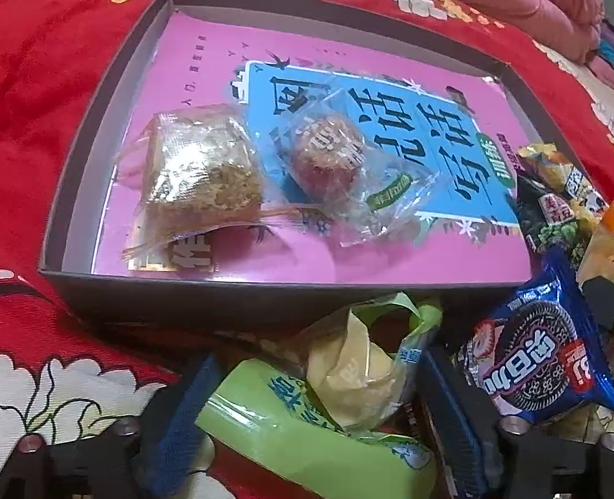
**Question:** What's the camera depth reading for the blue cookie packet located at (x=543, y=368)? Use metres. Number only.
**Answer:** 0.105

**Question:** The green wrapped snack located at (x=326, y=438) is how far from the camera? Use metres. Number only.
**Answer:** 0.092

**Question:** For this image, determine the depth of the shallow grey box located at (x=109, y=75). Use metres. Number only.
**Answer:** 0.132

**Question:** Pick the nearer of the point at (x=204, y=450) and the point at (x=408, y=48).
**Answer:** point at (x=204, y=450)

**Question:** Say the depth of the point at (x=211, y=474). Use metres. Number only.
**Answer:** 0.093

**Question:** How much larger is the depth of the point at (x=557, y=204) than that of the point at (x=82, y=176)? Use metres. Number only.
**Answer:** 0.066

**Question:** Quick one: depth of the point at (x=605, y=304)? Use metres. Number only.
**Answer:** 0.109

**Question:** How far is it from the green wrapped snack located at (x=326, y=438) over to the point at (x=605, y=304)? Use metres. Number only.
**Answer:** 0.121

